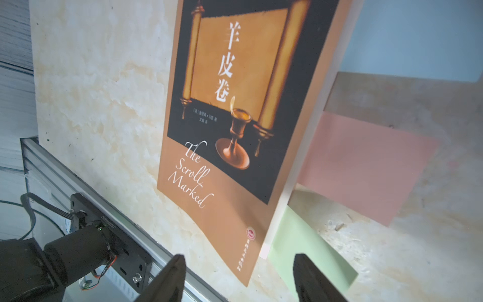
Operator: Is the pink sticky note at (x=364, y=164)'s pixel column index in the image higher than the green sticky note at (x=289, y=235)'s?
Robot: yes
Operator: If the gripper were lined up over the pink sticky note at (x=364, y=164) but meant to reach the green sticky note at (x=289, y=235), which way should it shift in the image, right or left?
Robot: left
